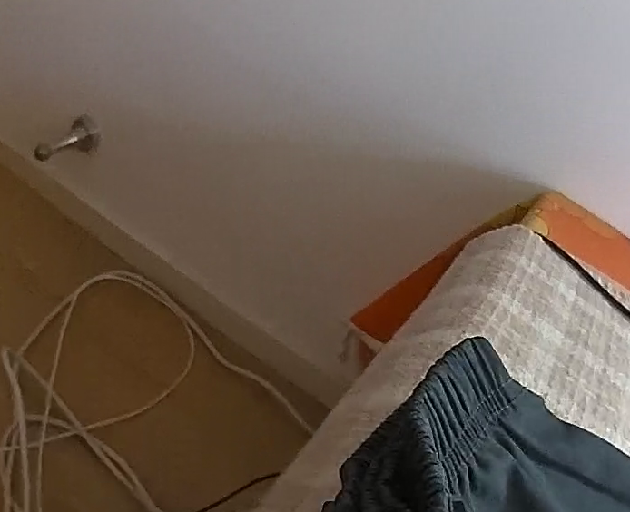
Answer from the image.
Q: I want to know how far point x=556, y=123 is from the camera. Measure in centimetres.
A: Looks like 36.4 centimetres.
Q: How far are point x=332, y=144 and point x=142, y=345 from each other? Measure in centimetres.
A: I'd say 30.8 centimetres.
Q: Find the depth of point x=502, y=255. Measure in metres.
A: That's 0.273 metres.
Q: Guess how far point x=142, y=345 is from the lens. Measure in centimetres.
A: It's roughly 59.9 centimetres from the lens.
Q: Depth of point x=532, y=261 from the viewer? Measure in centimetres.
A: Somewhere near 27.1 centimetres.
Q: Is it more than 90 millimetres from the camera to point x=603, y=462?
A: Yes.
